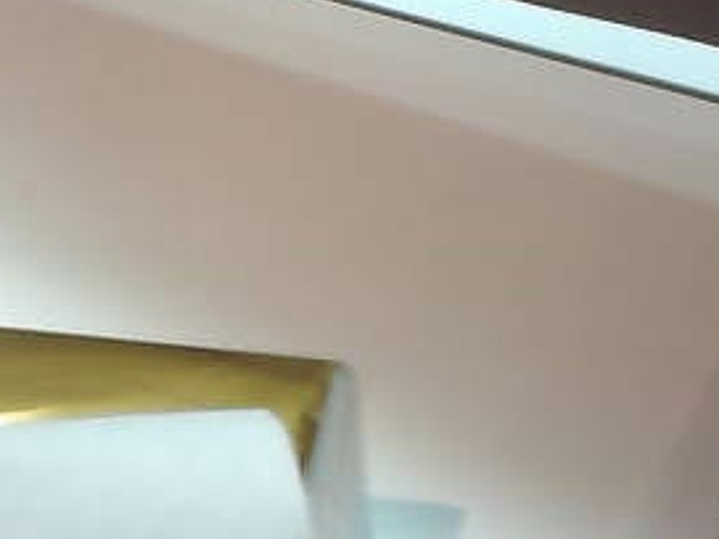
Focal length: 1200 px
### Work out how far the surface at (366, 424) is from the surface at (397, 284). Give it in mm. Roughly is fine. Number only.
37

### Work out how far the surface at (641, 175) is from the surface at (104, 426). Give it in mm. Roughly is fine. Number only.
185

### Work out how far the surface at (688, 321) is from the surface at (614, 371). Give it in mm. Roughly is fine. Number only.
20

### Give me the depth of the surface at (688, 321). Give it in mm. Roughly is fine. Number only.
248

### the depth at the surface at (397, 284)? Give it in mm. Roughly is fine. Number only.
259

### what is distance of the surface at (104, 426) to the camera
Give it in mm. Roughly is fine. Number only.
122

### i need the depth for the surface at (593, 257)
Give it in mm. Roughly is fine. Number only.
262

